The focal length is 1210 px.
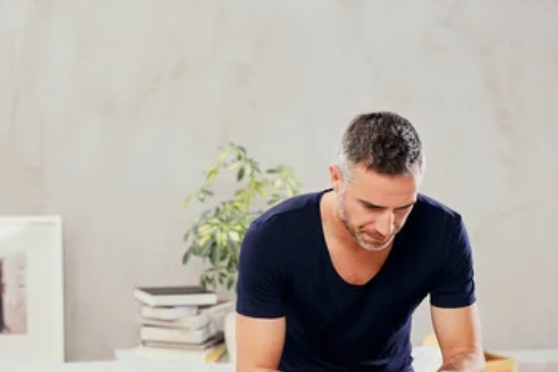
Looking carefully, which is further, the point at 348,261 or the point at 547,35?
the point at 547,35

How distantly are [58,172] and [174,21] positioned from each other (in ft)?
2.17

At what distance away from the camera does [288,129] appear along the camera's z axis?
14.2 ft

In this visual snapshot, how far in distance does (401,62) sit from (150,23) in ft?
3.05

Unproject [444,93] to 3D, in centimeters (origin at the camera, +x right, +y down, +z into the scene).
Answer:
(60, -34, 449)

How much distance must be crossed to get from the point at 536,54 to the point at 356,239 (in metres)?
2.39

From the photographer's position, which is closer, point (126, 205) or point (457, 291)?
point (457, 291)

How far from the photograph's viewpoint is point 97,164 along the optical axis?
4165 millimetres

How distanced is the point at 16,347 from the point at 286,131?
122cm

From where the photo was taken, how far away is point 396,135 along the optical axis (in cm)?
236

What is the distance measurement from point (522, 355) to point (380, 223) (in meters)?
2.38

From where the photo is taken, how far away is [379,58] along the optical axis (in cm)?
441

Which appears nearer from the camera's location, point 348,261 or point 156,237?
point 348,261

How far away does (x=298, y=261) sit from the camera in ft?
8.09

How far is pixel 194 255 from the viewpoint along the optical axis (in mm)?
3936

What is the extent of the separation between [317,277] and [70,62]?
1.92 m

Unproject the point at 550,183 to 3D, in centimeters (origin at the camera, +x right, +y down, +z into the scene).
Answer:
(103, -1, 465)

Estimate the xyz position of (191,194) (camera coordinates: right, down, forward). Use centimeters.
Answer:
(-31, 3, 425)

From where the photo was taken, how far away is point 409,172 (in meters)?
2.35

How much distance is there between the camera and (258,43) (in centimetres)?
428

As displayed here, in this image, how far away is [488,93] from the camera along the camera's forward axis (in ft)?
14.9
